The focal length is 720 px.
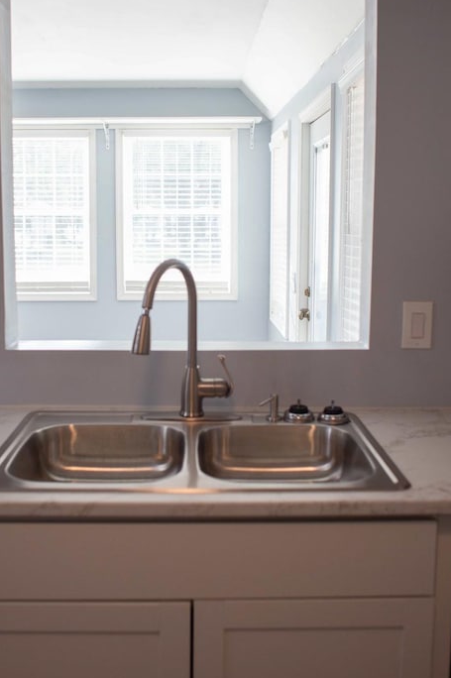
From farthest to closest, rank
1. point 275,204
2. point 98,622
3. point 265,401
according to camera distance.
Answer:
point 275,204 > point 265,401 > point 98,622

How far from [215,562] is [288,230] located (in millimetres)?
3418

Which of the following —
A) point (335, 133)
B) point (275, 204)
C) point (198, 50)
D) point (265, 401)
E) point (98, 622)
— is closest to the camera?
point (98, 622)

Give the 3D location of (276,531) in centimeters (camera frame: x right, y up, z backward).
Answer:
(9, -35, -133)

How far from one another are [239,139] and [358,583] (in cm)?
462

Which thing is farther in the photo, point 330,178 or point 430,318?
point 330,178

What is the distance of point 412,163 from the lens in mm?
1822

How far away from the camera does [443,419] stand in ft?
5.98

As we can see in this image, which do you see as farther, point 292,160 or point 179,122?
point 179,122

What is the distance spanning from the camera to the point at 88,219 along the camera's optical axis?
18.2ft

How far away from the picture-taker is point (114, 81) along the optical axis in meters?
5.28

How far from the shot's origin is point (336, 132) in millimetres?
3132

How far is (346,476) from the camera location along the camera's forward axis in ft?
5.37

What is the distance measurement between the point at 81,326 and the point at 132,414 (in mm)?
3974

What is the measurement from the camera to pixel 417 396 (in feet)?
6.26

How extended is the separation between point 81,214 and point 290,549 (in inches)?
181

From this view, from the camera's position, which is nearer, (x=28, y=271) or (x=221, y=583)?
(x=221, y=583)

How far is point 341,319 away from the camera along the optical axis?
3113mm

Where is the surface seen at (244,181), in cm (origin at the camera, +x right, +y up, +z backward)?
(15, 123, -557)

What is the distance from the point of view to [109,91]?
5.37m

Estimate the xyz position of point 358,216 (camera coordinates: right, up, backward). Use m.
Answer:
(0.53, 0.49, -2.88)

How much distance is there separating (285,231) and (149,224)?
1376mm

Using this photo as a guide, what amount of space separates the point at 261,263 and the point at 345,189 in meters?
2.66
